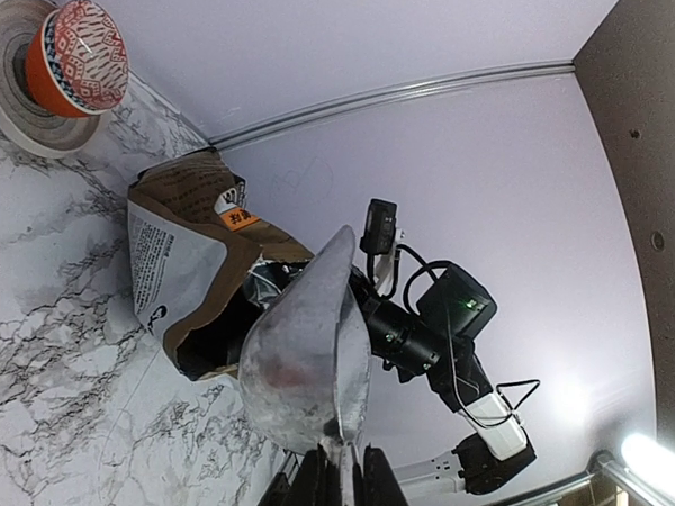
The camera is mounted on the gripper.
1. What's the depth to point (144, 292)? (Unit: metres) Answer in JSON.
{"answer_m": 0.334}
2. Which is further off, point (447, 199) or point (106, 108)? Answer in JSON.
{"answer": "point (447, 199)"}
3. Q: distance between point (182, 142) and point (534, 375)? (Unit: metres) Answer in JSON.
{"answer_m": 0.887}
